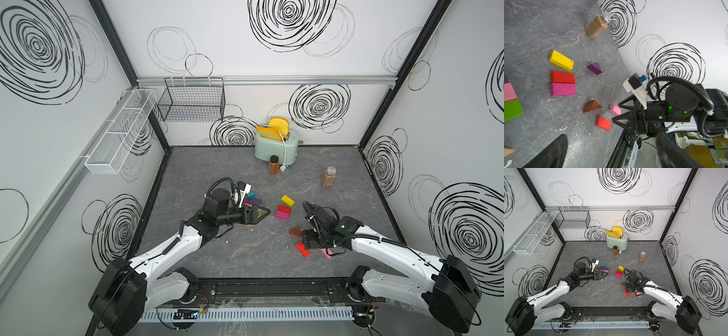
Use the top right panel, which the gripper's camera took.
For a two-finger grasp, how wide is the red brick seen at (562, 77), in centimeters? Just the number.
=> 3
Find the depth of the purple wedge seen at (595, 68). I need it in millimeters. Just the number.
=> 366
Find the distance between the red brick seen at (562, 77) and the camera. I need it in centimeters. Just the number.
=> 26
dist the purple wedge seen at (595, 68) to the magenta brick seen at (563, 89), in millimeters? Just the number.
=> 151
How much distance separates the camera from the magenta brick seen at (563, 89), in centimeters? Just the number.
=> 25
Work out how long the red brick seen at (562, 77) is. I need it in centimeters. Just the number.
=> 6
